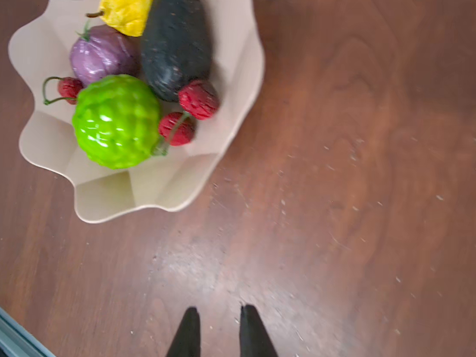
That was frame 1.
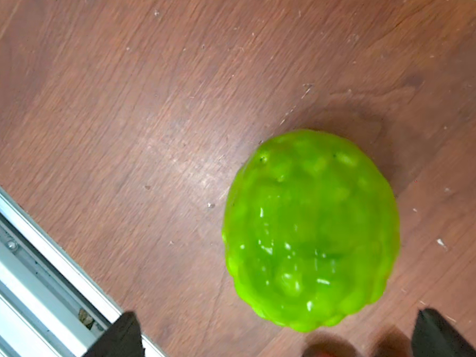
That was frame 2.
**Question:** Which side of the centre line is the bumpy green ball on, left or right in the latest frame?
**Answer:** Right.

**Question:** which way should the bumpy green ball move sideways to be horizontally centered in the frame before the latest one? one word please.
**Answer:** Right.

